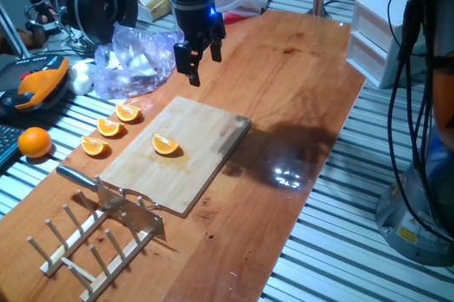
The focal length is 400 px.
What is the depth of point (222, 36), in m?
0.833
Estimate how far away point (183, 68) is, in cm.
76.0
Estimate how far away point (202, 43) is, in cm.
75.7
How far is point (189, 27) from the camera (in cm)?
72.4
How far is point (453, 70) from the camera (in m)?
0.485
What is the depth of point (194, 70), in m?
0.772
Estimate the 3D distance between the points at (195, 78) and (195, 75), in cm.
1.0
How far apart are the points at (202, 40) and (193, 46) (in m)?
0.022
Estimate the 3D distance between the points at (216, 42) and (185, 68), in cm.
10.2
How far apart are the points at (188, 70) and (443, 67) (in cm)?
44.9
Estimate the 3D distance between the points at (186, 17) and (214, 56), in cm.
15.5
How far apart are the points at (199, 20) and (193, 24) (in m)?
0.014
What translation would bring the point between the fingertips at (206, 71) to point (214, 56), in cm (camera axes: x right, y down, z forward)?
1.6, -3.7, 1.7
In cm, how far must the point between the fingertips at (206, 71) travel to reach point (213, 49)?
5.1
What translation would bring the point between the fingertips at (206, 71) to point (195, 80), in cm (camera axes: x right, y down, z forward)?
-1.7, 2.6, -4.3
